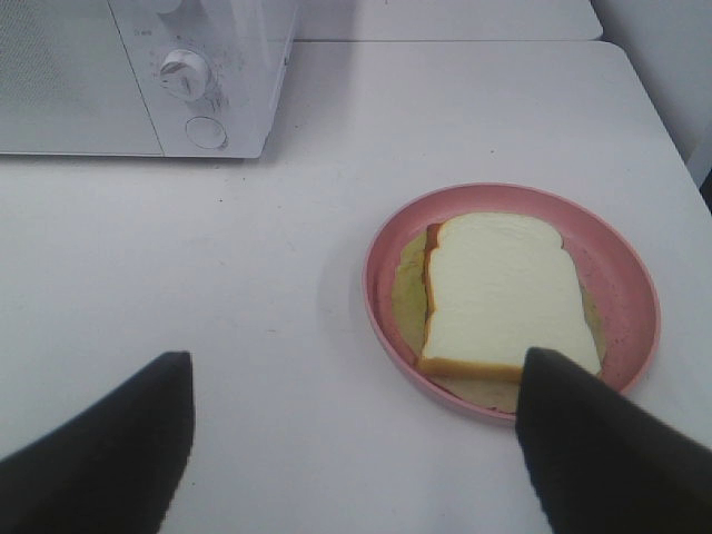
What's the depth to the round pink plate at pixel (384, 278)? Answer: 422 millimeters
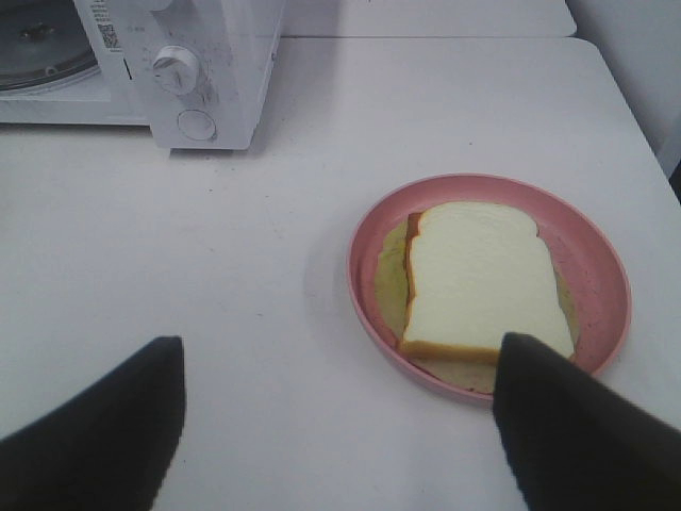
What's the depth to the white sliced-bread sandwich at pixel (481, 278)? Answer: 371 millimeters
